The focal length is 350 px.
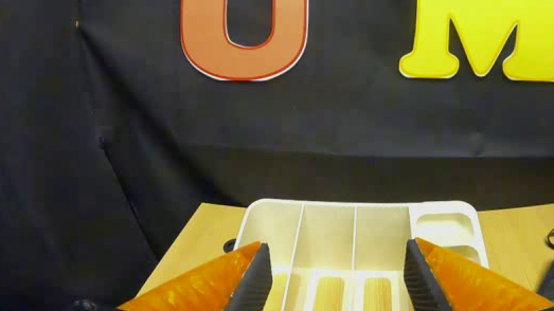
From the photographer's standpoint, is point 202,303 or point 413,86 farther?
point 413,86

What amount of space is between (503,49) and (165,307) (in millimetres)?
666

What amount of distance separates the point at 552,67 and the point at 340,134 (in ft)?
1.546

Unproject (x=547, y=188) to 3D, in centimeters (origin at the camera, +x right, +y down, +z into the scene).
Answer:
(61.7, 12.0, 60.0)

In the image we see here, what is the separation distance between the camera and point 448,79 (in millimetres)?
561

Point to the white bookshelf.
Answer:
(360, 254)

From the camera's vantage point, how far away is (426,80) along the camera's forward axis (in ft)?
1.881

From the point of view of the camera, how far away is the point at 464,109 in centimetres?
58.0

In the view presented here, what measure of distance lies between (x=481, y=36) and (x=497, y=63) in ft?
0.226

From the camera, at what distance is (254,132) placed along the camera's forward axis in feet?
2.372

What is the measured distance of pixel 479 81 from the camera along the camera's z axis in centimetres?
54.2

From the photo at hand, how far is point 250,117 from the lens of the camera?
2.323 ft

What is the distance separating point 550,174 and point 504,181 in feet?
0.389

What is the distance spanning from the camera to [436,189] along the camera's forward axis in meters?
0.686

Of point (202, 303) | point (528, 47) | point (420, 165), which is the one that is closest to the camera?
point (202, 303)

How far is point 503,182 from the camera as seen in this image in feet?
2.048

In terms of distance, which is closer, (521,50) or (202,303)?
(202,303)

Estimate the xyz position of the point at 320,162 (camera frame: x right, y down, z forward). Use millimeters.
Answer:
(93, 18, 721)
